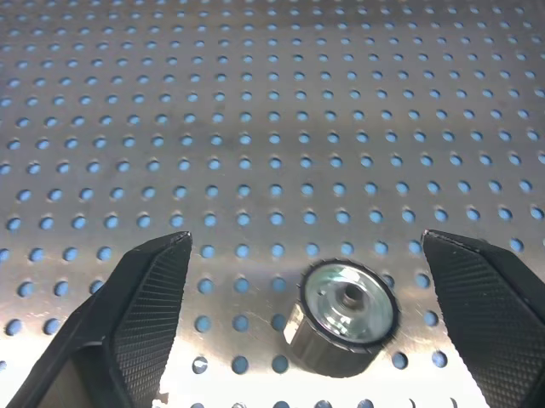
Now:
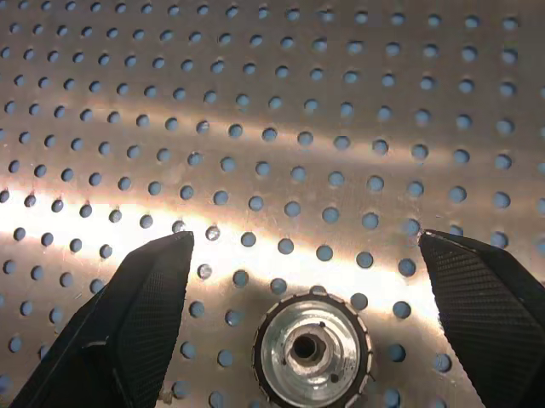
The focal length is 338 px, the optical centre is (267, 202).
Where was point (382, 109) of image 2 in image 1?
[307, 245]
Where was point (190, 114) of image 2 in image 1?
hidden
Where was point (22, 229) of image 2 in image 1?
out of view
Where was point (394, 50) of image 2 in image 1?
[306, 187]
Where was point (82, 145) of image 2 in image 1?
out of view
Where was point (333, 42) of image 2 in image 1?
[249, 186]
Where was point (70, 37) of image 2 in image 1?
out of view
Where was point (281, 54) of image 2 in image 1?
[201, 203]
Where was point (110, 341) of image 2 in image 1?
on the gripper
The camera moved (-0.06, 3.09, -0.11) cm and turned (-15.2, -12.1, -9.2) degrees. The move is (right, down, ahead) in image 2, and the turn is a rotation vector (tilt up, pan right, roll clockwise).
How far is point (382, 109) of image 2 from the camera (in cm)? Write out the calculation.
In image 1: (307, 245)
Lens distortion: small
With the camera's turn undone = (307, 245) rotated by (15.2, 12.1, 9.2) degrees = (382, 167)
Shift in y = 167 − 109 = 58 px
Pixels from centre = 167 − 202 = -35 px
Depth = (focal length × move down − pixels from centre × move ahead) ÷ shift = (338 × 3.09 − (-35) × (-0.11)) ÷ 58 = (1044.42 − 3.85) ÷ 58 = 1040.57 ÷ 58 = 17.9 cm
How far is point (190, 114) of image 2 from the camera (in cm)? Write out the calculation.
In image 1: hidden, so can't triangulate
Estimated depth ≈ 19.0 cm
